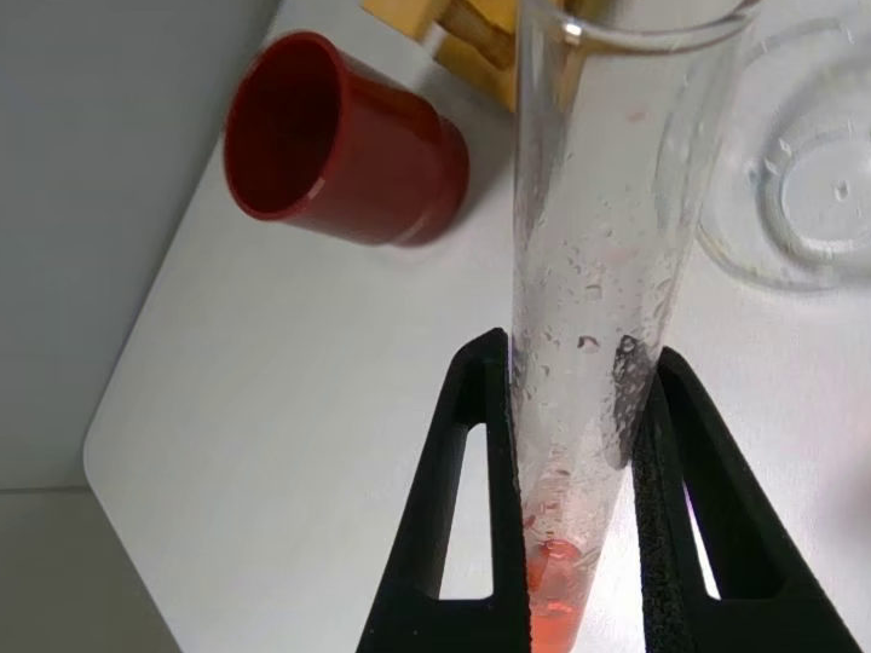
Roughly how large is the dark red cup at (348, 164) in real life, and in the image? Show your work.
Real span: about 11.2 cm
Edge pixels: (236, 94), (446, 226)
Apparent span = sqrt((446 - 236)^2 + (226 - 94)^2) = 248 px
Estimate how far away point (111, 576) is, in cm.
71.9
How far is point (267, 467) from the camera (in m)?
0.47
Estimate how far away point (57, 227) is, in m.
0.49
